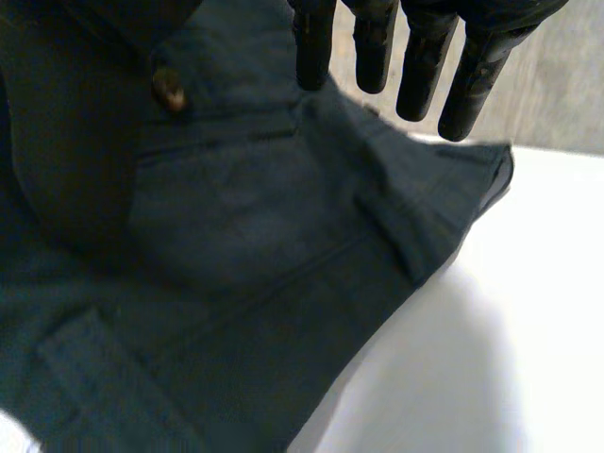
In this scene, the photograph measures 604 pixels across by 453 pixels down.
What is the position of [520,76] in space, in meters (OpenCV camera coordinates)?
(0.324, -0.214, 0.538)

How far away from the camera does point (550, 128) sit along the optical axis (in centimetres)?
53.5

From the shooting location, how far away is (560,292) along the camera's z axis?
286mm

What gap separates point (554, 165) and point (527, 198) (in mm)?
121

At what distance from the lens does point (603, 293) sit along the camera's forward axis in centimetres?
27.9

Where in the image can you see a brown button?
(169, 90)

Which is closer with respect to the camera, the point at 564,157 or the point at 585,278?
the point at 585,278

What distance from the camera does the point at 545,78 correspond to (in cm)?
52.0

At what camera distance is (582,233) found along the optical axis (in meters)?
0.342

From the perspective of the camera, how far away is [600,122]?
49.8 centimetres

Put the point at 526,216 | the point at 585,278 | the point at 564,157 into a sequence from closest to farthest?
the point at 585,278, the point at 526,216, the point at 564,157

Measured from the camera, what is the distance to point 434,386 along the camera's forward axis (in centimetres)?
23.3

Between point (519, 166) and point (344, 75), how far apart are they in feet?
1.208

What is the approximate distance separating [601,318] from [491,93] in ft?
1.357

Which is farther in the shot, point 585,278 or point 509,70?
point 509,70

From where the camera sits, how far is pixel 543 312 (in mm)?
272

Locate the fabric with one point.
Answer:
[245, 245]

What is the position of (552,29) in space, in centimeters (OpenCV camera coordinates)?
(34.4, -26.3, 49.9)

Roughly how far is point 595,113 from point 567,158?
71mm
